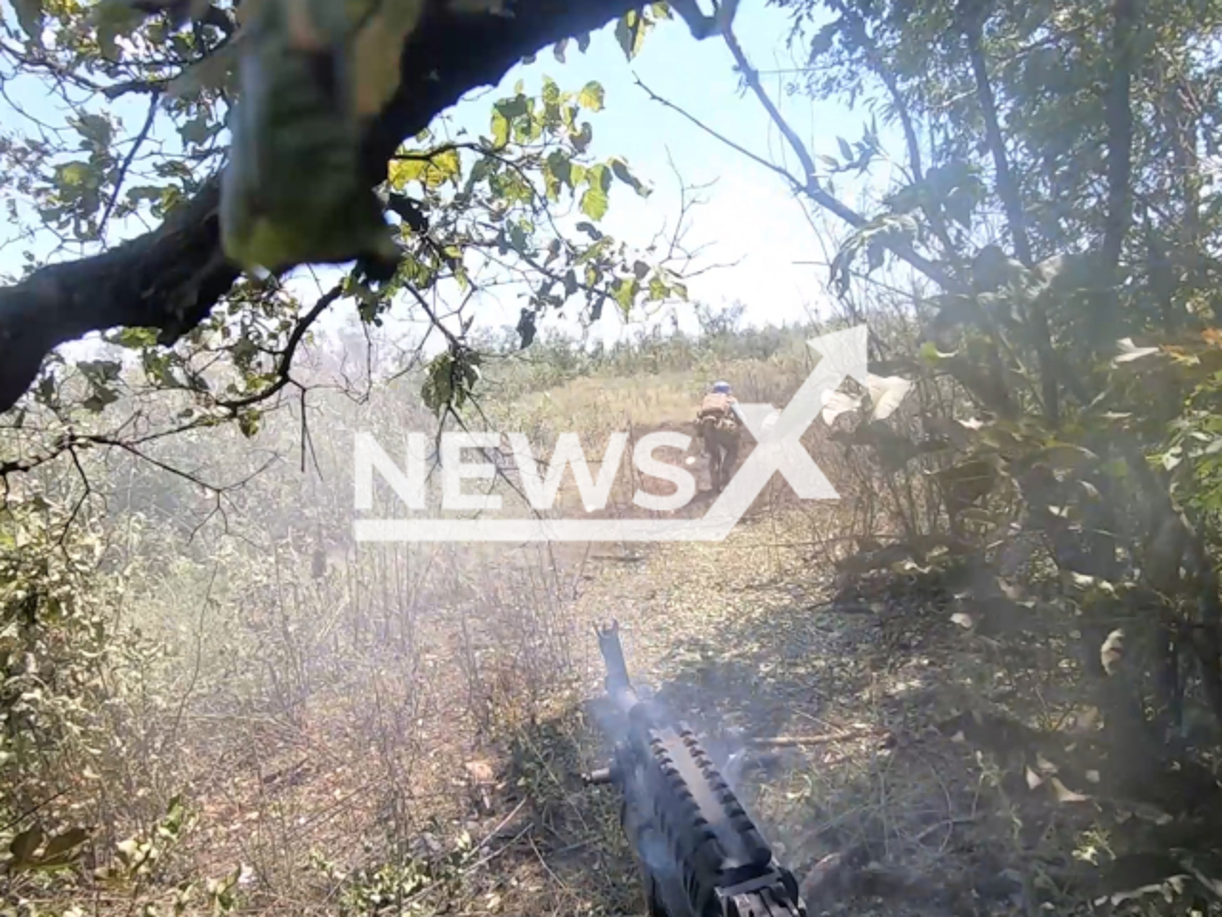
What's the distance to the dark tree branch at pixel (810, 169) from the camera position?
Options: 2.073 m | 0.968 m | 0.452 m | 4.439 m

4.439 m

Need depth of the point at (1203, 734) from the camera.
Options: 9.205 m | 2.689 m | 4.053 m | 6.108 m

4.053 m

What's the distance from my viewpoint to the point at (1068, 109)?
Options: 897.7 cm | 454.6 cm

454.6 cm

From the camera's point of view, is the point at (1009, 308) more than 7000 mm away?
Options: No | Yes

No

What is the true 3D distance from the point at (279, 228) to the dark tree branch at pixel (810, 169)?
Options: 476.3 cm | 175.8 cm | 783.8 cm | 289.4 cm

289.4 cm

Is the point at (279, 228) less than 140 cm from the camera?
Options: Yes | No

No

